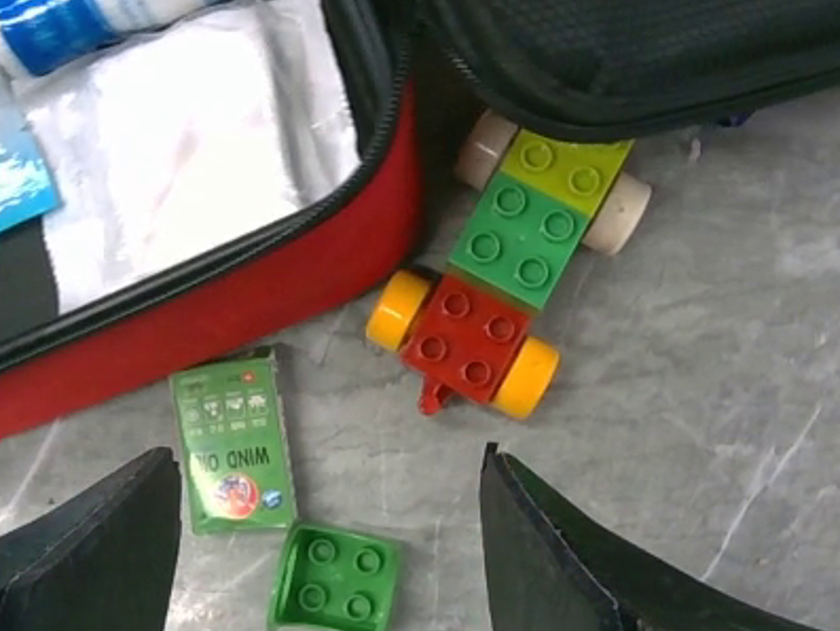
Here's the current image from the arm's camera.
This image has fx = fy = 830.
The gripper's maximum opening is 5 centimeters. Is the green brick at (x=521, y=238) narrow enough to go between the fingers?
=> Yep
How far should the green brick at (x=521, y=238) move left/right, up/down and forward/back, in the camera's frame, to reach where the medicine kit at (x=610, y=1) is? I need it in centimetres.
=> 1 centimeter to the right, 5 centimeters up, 5 centimeters back
